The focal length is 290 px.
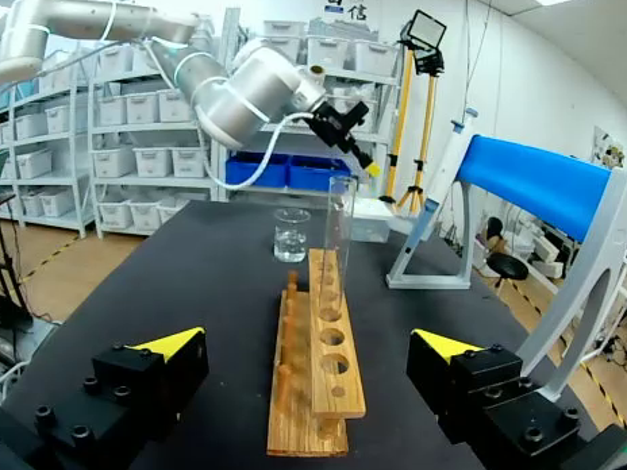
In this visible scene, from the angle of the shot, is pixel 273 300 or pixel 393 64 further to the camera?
pixel 393 64

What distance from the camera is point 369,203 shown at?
0.678 metres

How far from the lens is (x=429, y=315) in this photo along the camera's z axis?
15.55 inches

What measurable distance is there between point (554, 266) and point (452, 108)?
6.000 feet

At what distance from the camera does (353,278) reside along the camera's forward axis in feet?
1.581

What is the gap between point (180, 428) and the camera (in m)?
0.195

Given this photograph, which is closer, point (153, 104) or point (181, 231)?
point (181, 231)

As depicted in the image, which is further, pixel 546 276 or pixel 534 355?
pixel 546 276

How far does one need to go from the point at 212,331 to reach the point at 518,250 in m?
2.748

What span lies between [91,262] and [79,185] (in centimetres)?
91.4

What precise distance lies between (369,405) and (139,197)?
2432 millimetres

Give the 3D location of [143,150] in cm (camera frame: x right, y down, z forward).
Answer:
(-125.2, -62.6, 177.8)

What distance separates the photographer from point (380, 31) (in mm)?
1945

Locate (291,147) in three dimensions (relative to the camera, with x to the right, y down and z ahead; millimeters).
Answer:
(-190, -745, 2358)

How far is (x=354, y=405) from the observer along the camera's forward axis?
0.161 m

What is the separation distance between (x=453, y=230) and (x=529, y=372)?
2728mm

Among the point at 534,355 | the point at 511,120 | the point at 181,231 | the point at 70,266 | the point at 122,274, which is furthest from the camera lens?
the point at 511,120

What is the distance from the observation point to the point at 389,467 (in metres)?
0.178

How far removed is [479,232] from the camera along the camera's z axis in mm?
2432

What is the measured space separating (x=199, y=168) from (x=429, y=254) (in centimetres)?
178.8

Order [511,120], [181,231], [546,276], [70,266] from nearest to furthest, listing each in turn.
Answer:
[181,231] < [70,266] < [546,276] < [511,120]

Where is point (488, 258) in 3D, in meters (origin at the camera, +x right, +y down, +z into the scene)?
(1.132, 0.153, 1.594)

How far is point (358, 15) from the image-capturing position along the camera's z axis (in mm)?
1884
